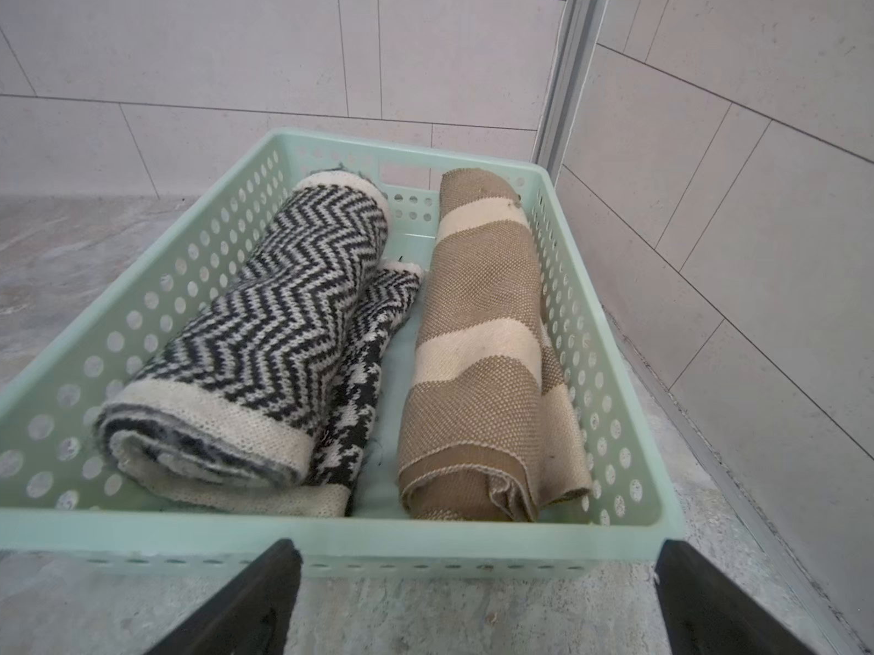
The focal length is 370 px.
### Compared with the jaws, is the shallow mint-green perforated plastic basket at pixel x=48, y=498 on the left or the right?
left

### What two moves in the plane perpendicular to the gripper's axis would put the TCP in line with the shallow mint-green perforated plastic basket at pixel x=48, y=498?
left by 17.2 cm, then down by 3.1 cm

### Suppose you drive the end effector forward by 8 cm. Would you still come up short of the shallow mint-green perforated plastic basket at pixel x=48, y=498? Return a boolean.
false

